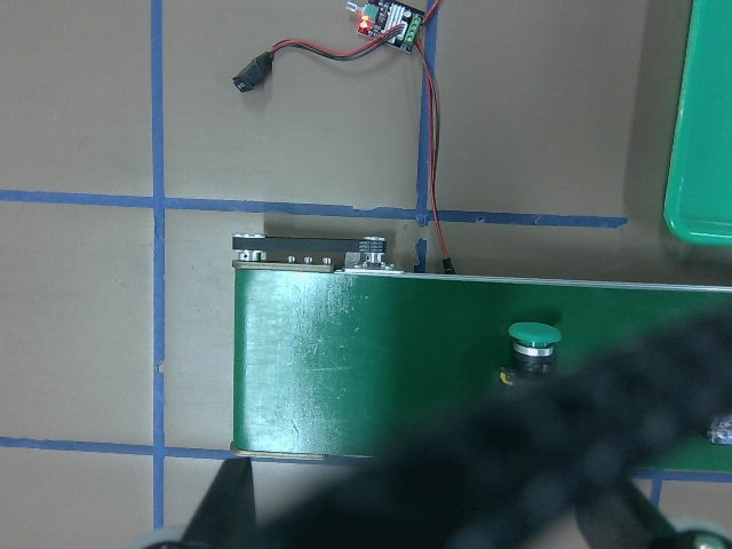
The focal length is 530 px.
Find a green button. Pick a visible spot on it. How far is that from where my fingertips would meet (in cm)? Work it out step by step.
Where the fingertips would meet: pixel (410, 466), depth: about 16.0 cm
Green button: pixel (534, 334), depth: about 40.1 cm
Ahead = object depth - fingertip depth = 40.1 - 16.0 = 24.1 cm
Right of the fingertips: about 11.3 cm
Down from the fingertips: about -1.4 cm
Straight-line distance = sqrt(ahead^2 + right^2 + down^2) = sqrt(24.1^2 + 11.3^2 + (-1.4)^2) = 26.7 cm
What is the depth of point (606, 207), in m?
0.48
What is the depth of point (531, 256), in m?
0.48
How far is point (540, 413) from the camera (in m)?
0.21
